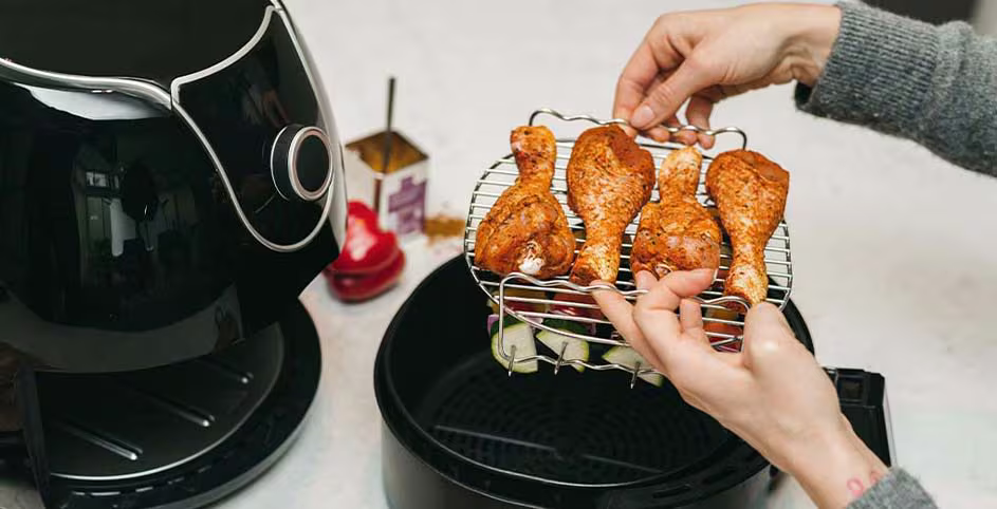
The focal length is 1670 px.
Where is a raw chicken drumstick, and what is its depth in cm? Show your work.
Position in the image: (606, 195)
Opposite edges: (595, 278), (614, 126)
Size in the image = √((614 - 595)² + (278 - 126)²) = 153 px
Physical size ≈ 9.8 cm
Depth = focal length · physical size / size in the image = 1670 · 9.8 / 153 = 107.0 cm
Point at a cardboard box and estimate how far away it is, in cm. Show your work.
Position in the image: (390, 183)
Opposite edges: (365, 137), (420, 234)
Size in the image = √((420 - 365)² + (234 - 137)²) = 112 px
Physical size ≈ 8.5 cm
Depth = focal length · physical size / size in the image = 1670 · 8.5 / 112 = 126.7 cm
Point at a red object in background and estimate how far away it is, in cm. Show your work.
Position in the image: (365, 258)
Opposite edges: (359, 300), (369, 207)
Size in the image = √((369 - 359)² + (300 - 207)²) = 94 px
Physical size ≈ 6.8 cm
Depth = focal length · physical size / size in the image = 1670 · 6.8 / 94 = 120.8 cm
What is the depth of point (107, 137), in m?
0.909
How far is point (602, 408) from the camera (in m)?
1.114
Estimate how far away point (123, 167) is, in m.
0.914
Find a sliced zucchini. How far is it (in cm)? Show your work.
Position in the image: (632, 362)
Opposite edges: (609, 349), (664, 382)
Size in the image = √((664 - 609)² + (382 - 349)²) = 64 px
Physical size ≈ 3.9 cm
Depth = focal length · physical size / size in the image = 1670 · 3.9 / 64 = 101.8 cm
